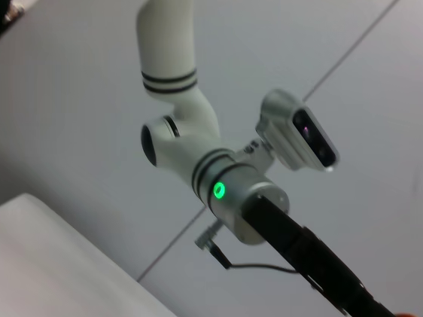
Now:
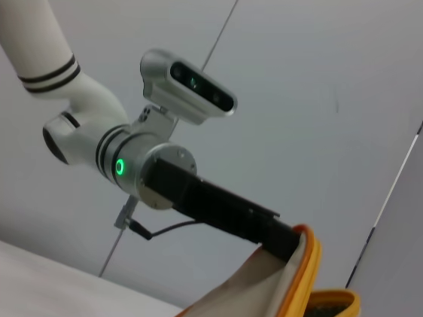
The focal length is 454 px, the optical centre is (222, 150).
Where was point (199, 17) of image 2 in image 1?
[301, 60]
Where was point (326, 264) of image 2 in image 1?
out of view
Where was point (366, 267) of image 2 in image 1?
out of view
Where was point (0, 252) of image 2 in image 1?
[60, 229]
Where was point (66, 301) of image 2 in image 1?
[109, 295]
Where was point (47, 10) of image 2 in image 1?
[187, 21]
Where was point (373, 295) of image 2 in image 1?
out of view
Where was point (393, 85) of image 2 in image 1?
out of view
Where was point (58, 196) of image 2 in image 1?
[123, 192]
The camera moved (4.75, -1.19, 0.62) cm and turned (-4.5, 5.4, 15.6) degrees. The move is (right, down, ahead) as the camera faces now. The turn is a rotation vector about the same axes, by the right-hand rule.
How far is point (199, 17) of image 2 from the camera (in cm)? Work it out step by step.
In image 1: (301, 60)
Lens distortion: small
Without the rotation = (301, 60) rotated by (4.5, -5.4, -15.6) degrees = (227, 11)
Disparity in x = 227 - 199 = 28 px
Pixels from centre = 227 - 222 = 5 px
Depth = (focal length * move right - pixels from centre * move ahead) / disparity = (454 * 4.75 - 5 * 0.62) / 28 = (2156.5 - 3.1) / 28 = 2153.4 / 28 = 76.9 cm
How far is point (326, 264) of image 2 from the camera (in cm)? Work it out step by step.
In image 1: out of view, so can't triangulate
Estimated depth: about 86.0 cm
